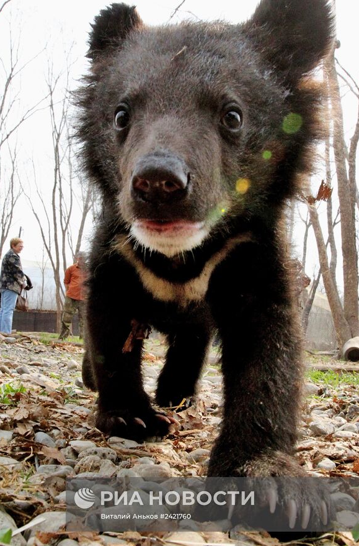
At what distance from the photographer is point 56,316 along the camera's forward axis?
24673mm

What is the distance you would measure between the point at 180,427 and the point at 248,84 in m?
2.02

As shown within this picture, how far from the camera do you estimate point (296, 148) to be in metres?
2.90

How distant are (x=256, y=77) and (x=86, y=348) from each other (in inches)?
105

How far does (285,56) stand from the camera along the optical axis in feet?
9.92

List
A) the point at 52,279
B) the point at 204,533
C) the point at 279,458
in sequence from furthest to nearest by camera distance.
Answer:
the point at 52,279 → the point at 279,458 → the point at 204,533

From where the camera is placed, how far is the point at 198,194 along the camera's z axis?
2.19 m

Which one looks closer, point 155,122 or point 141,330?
point 155,122

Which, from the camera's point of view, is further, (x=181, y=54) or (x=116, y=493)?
(x=181, y=54)

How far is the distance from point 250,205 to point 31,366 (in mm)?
4126

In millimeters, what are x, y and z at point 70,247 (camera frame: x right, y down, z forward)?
(-5512, -1293, 26698)

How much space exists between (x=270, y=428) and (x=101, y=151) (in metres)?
1.76

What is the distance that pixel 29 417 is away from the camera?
290 centimetres

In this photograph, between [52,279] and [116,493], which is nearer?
[116,493]

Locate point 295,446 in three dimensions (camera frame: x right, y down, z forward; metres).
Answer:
(0.51, 0.77, 2.32)

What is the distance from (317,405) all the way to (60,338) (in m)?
9.12

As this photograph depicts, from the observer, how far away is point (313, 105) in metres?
3.07

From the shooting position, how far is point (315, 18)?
298cm

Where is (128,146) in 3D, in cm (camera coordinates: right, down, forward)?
(-25, -61, 253)

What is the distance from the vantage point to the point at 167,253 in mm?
2286

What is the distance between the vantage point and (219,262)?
272cm

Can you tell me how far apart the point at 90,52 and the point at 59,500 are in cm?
272

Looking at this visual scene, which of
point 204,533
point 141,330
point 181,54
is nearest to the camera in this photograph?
point 204,533
